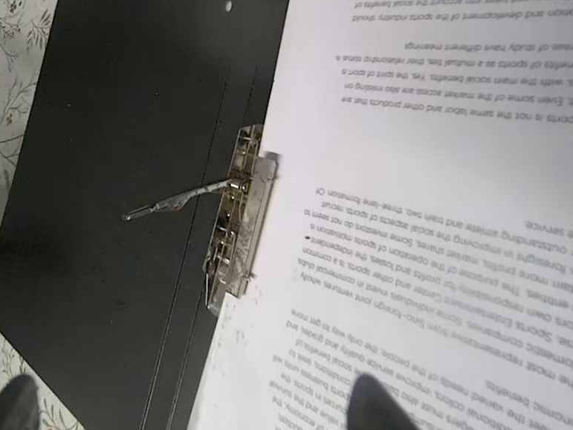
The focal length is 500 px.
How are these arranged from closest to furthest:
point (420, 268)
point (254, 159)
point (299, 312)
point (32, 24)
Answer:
point (420, 268), point (299, 312), point (254, 159), point (32, 24)

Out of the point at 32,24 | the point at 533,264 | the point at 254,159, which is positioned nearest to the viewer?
the point at 533,264

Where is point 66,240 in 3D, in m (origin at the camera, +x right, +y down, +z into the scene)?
(-0.169, 0.019, 0.369)

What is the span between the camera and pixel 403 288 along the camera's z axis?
227mm

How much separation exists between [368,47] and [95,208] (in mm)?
223

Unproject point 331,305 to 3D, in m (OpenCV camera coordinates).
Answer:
(0.017, 0.036, 0.243)

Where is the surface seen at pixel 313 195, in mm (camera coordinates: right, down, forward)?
(11, -10, 253)

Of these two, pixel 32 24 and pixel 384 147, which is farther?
pixel 32 24

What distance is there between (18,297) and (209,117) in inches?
9.22

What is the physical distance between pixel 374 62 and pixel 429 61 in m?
0.025

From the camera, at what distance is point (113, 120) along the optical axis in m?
0.351

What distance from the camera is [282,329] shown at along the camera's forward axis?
10.12 inches

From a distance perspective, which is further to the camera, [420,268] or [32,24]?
[32,24]

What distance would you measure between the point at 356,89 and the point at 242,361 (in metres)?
0.138

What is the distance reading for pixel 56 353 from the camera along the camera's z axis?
36.1 centimetres

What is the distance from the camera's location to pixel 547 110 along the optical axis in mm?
203

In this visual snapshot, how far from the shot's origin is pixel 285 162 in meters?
0.263

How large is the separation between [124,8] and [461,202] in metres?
0.280

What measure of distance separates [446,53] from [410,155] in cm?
4.3

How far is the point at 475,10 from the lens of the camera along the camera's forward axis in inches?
8.56

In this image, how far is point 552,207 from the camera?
0.201 meters

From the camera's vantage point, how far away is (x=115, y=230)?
0.338 metres

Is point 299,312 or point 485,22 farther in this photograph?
point 299,312
